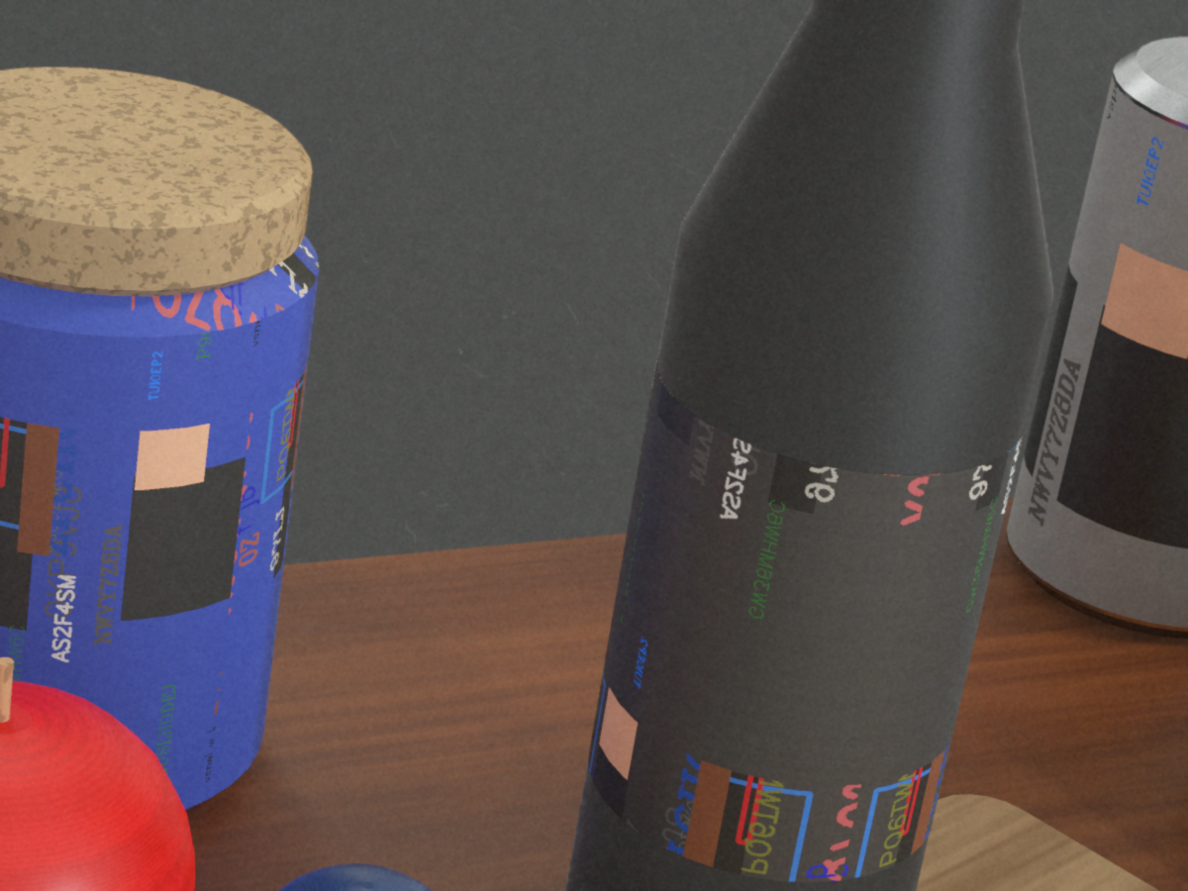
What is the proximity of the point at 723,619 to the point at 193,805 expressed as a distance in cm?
12.5

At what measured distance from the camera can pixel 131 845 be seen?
467mm

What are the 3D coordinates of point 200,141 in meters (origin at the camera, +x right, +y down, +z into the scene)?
(-0.069, -0.053, 0.533)

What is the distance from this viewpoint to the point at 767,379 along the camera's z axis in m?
0.465

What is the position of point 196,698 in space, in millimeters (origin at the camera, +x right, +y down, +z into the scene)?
(-71, 45, 545)

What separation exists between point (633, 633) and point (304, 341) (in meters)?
0.084

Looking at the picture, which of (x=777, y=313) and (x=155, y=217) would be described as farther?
(x=155, y=217)

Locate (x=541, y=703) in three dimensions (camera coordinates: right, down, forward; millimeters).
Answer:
(-11, 52, 620)

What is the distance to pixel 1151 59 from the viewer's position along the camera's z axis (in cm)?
66.3

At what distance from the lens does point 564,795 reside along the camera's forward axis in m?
0.590

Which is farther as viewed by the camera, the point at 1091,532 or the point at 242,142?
the point at 1091,532

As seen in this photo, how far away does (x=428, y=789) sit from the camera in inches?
23.01

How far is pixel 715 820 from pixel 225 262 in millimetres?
123

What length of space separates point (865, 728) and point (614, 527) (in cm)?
159.5

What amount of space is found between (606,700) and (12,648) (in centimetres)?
10.4

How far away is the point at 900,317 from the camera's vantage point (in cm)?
45.7

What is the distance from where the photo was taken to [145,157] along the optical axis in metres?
0.522

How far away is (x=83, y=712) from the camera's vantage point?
0.482 meters

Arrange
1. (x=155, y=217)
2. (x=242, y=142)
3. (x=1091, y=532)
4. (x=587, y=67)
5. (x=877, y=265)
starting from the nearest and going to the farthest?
1. (x=877, y=265)
2. (x=155, y=217)
3. (x=242, y=142)
4. (x=1091, y=532)
5. (x=587, y=67)

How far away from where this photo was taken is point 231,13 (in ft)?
9.649

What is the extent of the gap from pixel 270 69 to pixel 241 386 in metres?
2.328

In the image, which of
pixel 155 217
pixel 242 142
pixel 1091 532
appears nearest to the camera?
pixel 155 217

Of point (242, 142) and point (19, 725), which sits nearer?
point (19, 725)
